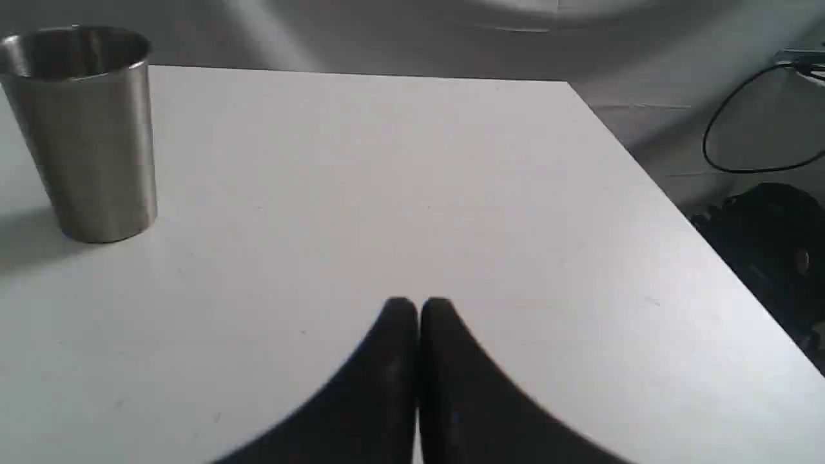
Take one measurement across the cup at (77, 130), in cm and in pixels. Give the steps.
True size ≈ 14.1 cm
Endpoints: (73, 26), (82, 241)
Size in the image = sqrt((82 - 73)^2 + (241 - 26)^2) = 215 px
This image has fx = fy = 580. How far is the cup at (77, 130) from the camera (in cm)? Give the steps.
Depth = focal length * true size / size in the image = 580 * 14.1 / 215 = 38.0 cm
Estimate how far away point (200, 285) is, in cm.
36.6
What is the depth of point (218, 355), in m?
0.323
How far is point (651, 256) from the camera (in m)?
0.458
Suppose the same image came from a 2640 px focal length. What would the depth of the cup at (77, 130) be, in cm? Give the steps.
Depth = focal length * true size / size in the image = 2640 * 14.1 / 215 = 173.1 cm
